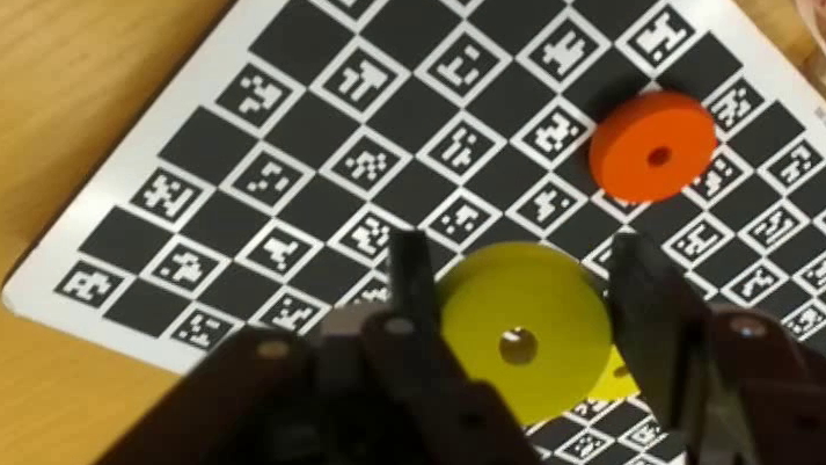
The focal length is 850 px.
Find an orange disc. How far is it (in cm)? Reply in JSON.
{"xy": [628, 157], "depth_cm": 24.6}
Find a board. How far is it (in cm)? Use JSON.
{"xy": [343, 95], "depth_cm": 22.6}
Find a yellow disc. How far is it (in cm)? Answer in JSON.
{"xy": [488, 339], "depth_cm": 15.9}
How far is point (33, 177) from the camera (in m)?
0.24
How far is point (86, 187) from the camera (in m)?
0.23
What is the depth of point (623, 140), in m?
0.24
